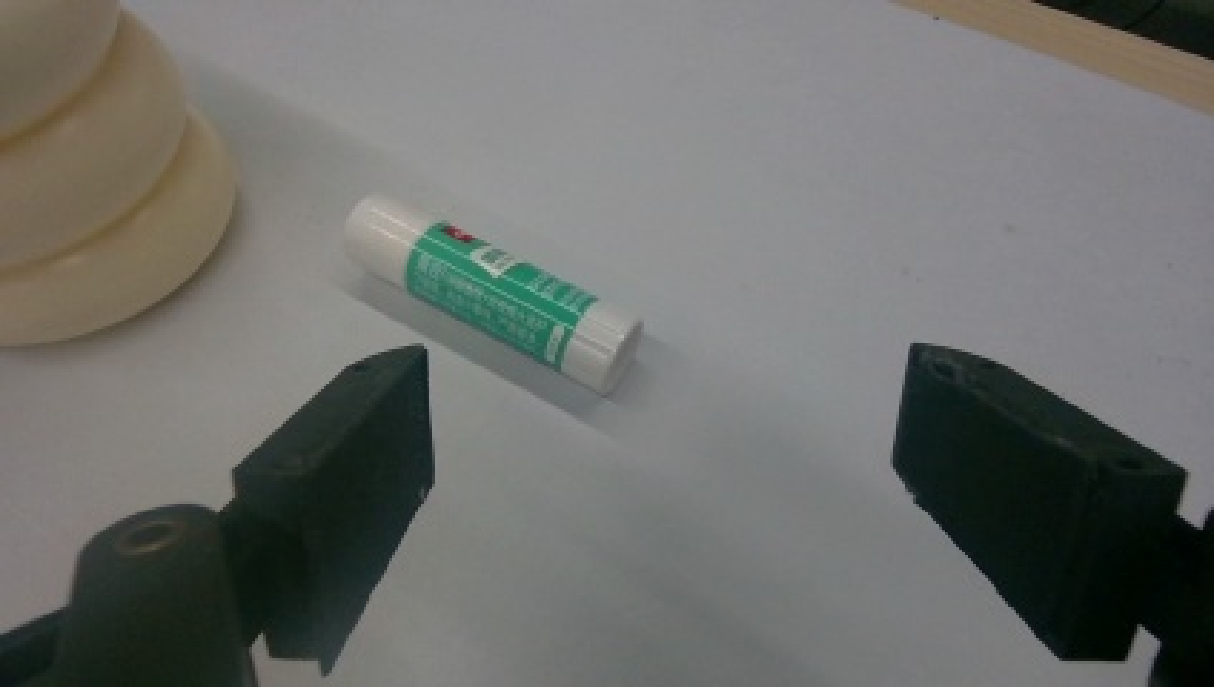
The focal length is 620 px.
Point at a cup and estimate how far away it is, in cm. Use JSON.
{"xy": [90, 158], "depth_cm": 15.6}
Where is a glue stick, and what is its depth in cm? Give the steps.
Location: (493, 296)
Edge pixels: (469, 326), (508, 252)
Size in the image = √((508 - 469)² + (326 - 252)²) = 84 px
Physical size ≈ 2.5 cm
Depth = focal length · physical size / size in the image = 620 · 2.5 / 84 = 18.5 cm
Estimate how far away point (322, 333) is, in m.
0.198
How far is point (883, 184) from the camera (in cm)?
24.5
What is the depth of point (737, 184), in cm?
24.1
